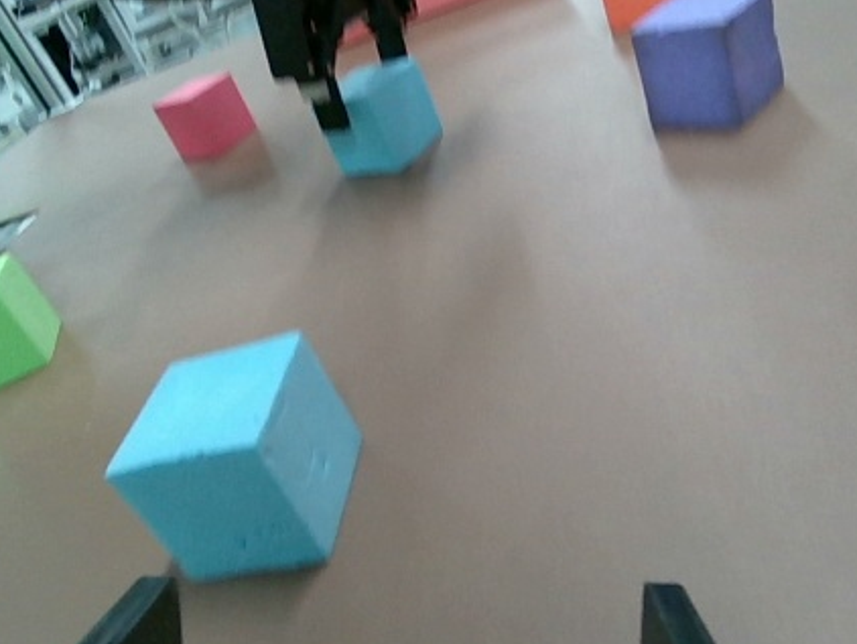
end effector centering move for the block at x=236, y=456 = 2.5 in to the left, 0.1 in up
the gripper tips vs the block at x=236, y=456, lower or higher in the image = lower
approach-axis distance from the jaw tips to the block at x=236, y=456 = 3.5 in
